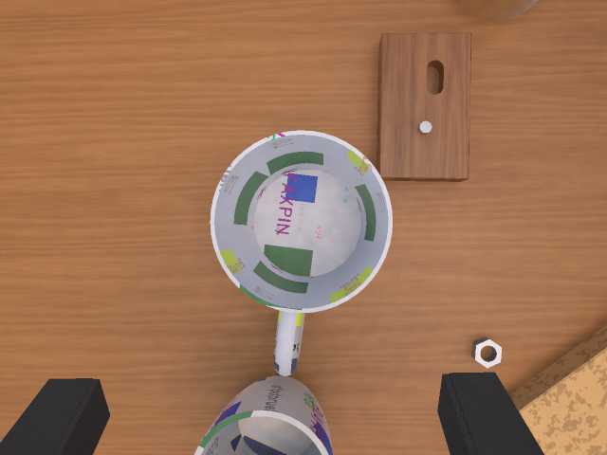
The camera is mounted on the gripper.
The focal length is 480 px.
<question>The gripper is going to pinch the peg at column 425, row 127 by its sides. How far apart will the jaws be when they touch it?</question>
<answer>~0.6 cm.</answer>
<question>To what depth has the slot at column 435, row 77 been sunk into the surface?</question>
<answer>~1.0 cm.</answer>
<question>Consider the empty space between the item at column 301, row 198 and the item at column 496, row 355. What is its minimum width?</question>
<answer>~7.5 cm.</answer>
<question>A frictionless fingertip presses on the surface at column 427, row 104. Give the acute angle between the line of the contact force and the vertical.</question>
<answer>~0 deg.</answer>
